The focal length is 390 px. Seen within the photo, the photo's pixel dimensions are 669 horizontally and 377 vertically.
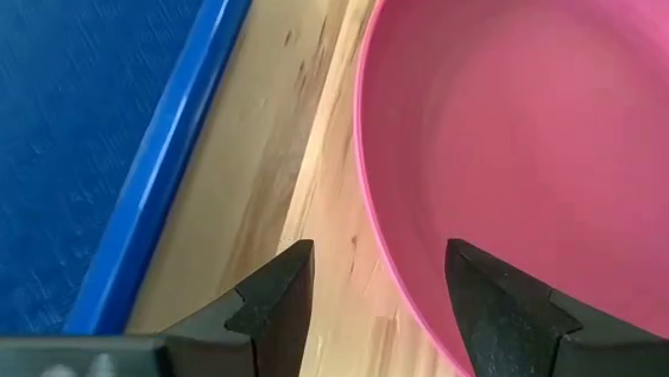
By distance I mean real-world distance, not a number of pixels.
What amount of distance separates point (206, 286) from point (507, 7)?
197 mm

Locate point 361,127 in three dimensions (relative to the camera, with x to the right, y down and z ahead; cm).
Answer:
(1.0, -2.2, 14.0)

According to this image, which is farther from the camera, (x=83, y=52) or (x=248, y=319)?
(x=83, y=52)

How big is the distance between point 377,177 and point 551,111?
114 mm

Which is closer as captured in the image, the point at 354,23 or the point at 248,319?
the point at 248,319

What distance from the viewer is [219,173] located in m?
0.160

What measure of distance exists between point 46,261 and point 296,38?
0.133 meters

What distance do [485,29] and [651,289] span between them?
5.99 inches

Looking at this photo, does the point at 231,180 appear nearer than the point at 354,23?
Yes

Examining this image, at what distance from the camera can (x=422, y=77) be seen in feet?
0.576

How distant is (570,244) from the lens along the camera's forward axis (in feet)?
0.591

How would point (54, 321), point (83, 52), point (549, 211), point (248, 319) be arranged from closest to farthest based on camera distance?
point (248, 319), point (54, 321), point (83, 52), point (549, 211)

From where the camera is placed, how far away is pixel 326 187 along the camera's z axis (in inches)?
6.61

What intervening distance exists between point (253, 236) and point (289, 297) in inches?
3.29

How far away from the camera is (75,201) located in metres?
0.144

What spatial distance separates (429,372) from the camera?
162 millimetres

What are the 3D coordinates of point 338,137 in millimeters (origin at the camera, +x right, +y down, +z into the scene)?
(2, -23, 173)

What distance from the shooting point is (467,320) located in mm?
91

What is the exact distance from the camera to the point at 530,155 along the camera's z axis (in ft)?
0.613

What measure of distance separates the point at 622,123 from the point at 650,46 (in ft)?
0.163

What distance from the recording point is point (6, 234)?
138 mm

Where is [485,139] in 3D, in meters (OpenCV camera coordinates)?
(0.073, -0.024, 0.183)

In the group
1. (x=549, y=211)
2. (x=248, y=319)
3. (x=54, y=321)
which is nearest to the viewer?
(x=248, y=319)
